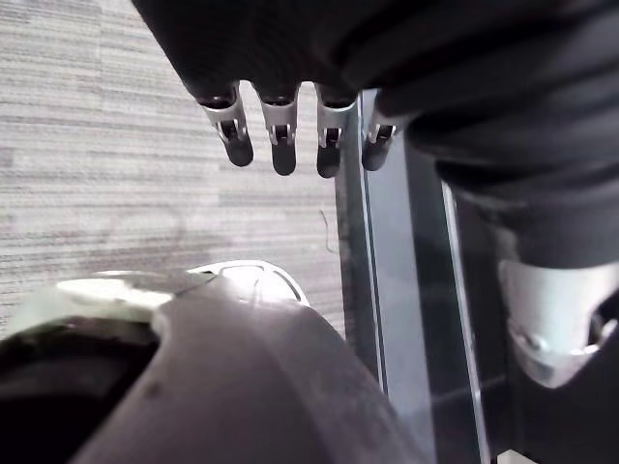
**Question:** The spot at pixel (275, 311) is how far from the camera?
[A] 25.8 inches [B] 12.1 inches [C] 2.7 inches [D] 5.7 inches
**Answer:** D

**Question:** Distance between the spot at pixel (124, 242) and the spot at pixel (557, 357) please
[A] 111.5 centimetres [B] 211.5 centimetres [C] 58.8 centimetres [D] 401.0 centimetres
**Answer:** C

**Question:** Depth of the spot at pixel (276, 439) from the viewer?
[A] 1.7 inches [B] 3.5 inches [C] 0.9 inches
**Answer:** B

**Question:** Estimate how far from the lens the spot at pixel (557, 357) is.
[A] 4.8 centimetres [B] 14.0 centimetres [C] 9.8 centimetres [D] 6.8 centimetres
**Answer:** C

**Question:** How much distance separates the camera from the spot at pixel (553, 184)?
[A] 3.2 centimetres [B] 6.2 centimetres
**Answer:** B

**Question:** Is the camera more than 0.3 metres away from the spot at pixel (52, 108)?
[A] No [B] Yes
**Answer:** B

